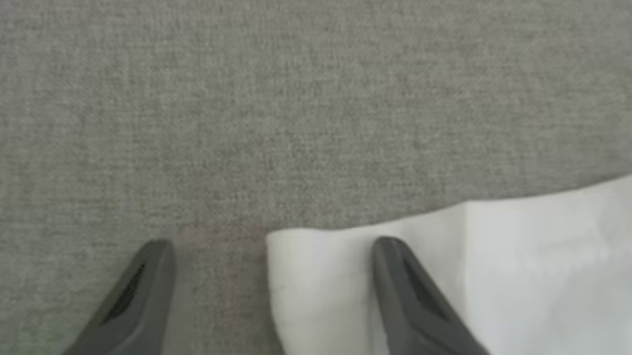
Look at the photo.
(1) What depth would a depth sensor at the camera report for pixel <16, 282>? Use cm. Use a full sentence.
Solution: Pixel <16, 282> appears at a camera distance of 9 cm.
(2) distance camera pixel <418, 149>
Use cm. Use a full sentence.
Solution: Pixel <418, 149> is at a depth of 12 cm.
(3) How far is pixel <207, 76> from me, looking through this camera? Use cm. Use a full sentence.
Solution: The picture puts pixel <207, 76> at a depth of 11 cm.
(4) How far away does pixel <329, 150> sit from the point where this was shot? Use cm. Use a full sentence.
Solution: The picture puts pixel <329, 150> at a depth of 11 cm.
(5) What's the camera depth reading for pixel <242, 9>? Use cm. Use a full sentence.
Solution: In this image, the depth of pixel <242, 9> is roughly 12 cm.
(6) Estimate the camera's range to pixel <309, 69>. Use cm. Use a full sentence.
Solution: The camera depth at pixel <309, 69> is 12 cm.
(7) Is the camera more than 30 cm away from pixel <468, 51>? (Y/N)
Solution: N
